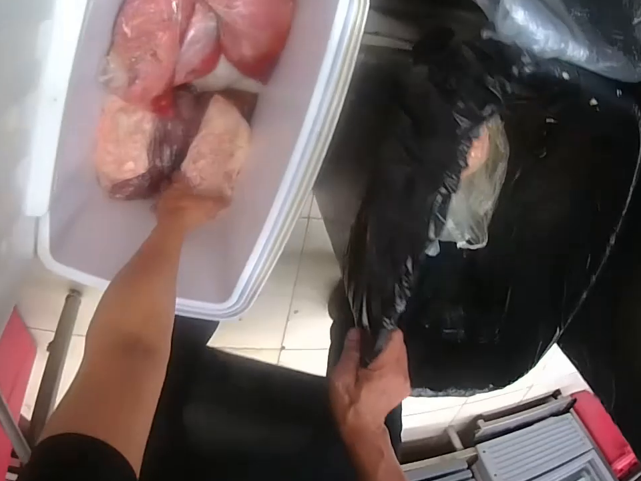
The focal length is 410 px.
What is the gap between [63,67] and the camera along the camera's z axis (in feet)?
0.98

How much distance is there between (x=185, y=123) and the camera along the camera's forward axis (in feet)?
2.10

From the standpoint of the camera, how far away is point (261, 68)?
21.98 inches

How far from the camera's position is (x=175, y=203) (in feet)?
1.76

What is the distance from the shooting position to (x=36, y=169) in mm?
335

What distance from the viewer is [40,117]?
0.31 m

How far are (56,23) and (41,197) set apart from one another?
0.604ft

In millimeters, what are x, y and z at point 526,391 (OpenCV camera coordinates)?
(846, 631, 1430)

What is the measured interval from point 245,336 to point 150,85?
0.66 metres

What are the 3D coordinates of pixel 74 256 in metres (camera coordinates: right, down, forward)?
(-0.339, 0.032, 0.500)

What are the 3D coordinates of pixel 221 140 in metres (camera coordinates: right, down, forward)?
(-0.152, -0.154, 0.608)

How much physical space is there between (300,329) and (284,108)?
0.58m

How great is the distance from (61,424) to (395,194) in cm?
33.7

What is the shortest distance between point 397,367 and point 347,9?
14.65 inches

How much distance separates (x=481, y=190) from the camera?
63.0 centimetres

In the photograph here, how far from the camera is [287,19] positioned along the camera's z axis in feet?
1.67

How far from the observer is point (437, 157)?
328 mm
